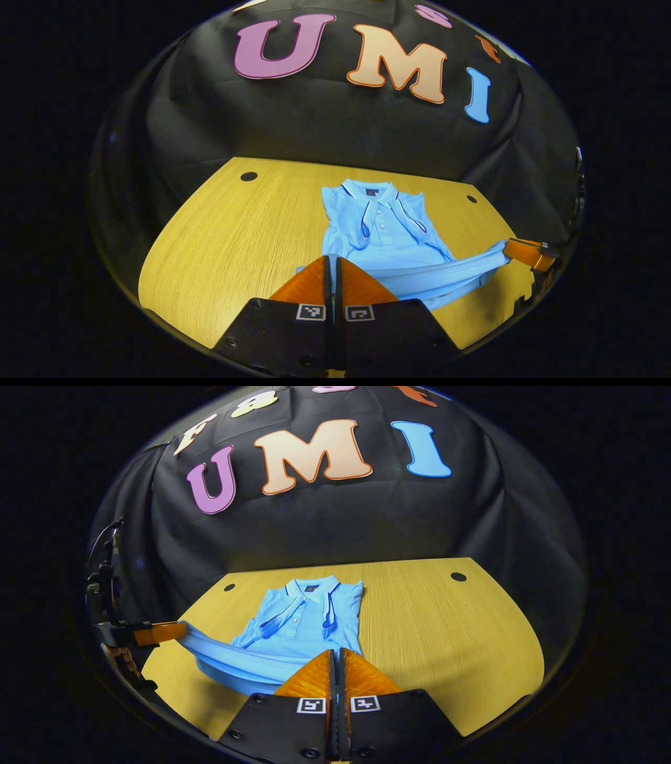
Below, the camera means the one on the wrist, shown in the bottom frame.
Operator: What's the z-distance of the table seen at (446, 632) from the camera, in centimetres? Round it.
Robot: It's roughly 27 cm from the lens.
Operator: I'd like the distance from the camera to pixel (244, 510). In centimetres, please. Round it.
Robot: The camera is 49 cm from pixel (244, 510).
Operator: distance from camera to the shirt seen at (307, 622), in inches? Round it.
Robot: Somewhere near 14 in.
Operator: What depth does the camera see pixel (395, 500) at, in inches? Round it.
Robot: Depth: 18 in.
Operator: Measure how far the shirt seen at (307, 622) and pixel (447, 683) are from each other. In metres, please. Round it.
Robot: Best guess: 0.32 m.
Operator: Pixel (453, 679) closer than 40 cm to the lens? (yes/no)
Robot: Yes
